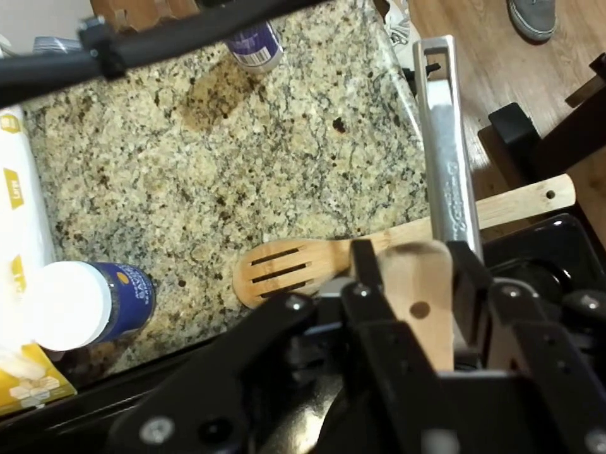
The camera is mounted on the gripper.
Out of the spot at pixel column 594, row 343 and the spoon at pixel column 418, row 284, closest to the camera is the spot at pixel column 594, row 343.
The spot at pixel column 22, row 21 and the spoon at pixel column 418, row 284 are forty-seven inches apart.
The spot at pixel column 594, row 343 and the spot at pixel column 259, row 279 sit about twelve inches from each other.
The spot at pixel column 592, row 144 appears at a camera distance of twenty-nine inches.
Of the spot at pixel column 259, row 279 and the spot at pixel column 22, row 21, the camera is closer to the spot at pixel column 259, row 279.
